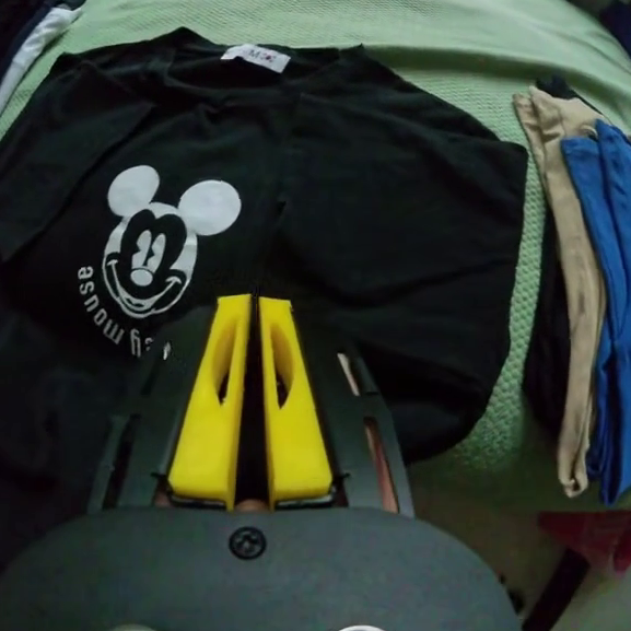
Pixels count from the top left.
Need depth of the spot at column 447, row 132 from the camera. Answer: 22.7 cm
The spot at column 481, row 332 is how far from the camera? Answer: 19.7 cm
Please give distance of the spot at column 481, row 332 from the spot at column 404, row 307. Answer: 5.9 cm
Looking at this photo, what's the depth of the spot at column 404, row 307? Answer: 19.8 cm
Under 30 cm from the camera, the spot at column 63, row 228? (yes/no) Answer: yes
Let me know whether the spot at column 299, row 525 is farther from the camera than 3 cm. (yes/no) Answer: yes
